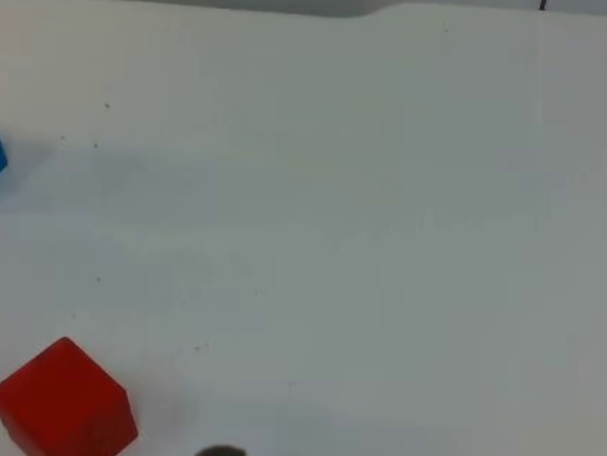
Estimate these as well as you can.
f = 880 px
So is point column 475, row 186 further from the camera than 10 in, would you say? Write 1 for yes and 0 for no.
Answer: 1
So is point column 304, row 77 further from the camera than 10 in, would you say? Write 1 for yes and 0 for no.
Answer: 1
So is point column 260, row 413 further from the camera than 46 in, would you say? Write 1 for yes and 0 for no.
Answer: 0
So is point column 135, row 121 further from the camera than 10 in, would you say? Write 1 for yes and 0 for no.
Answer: 1
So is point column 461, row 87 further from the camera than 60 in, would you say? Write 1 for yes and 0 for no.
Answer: 0
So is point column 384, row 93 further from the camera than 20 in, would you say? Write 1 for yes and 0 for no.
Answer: 1
